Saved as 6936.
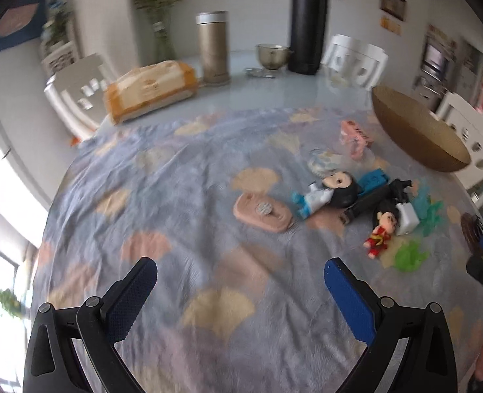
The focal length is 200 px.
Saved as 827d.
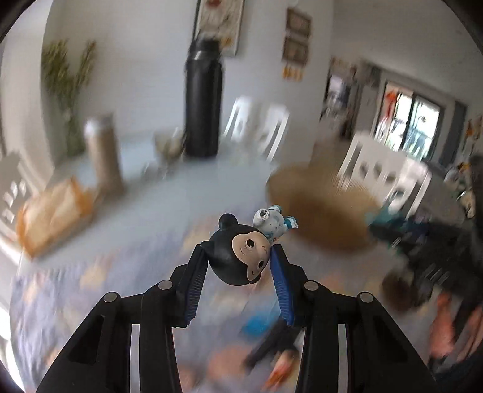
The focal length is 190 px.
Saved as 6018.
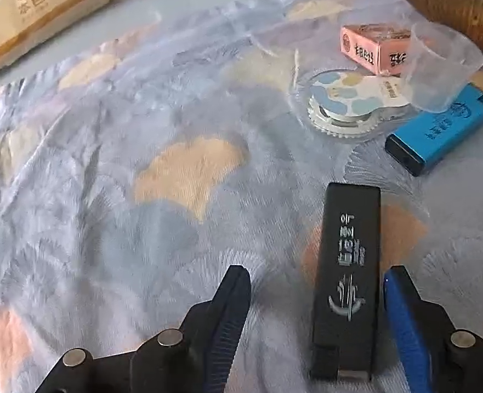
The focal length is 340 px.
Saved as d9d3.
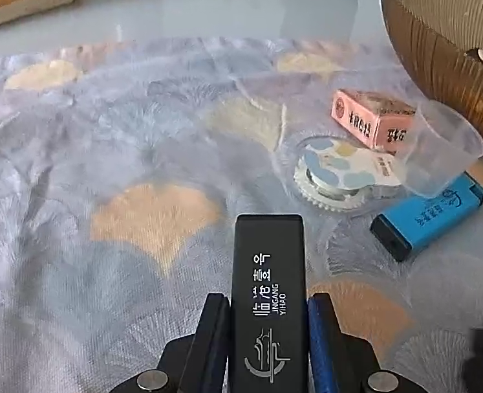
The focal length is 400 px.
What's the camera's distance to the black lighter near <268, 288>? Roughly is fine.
~121 mm
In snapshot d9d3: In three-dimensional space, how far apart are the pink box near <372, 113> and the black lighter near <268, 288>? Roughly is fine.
~126 mm
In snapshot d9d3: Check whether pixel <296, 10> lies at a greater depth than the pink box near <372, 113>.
yes
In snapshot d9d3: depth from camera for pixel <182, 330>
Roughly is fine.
~139 mm
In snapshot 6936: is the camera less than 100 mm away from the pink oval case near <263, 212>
no
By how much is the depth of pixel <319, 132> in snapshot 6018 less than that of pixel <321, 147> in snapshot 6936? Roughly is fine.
103 mm
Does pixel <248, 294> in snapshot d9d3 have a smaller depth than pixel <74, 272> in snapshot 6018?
yes
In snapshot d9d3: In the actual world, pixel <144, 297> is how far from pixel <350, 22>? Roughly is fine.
~349 mm
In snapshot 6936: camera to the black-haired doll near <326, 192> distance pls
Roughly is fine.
~185 mm
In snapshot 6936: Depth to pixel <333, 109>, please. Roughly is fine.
~364 mm
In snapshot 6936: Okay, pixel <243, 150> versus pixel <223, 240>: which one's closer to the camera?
pixel <223, 240>
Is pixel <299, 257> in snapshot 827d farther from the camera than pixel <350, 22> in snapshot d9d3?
no
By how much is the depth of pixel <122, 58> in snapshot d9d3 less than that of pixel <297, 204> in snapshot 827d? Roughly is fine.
161 mm
